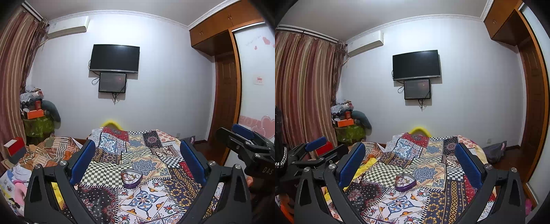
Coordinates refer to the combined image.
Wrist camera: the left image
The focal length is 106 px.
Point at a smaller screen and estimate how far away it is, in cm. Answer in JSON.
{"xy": [112, 82], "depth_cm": 145.1}
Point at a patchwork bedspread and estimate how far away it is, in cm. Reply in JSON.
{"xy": [146, 155], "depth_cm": 62.4}
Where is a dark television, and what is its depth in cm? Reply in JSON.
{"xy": [115, 58], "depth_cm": 139.8}
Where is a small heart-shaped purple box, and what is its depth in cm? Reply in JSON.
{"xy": [131, 178], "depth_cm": 40.1}
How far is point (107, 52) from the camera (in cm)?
135.9
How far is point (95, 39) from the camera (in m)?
1.340
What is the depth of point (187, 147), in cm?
10.2
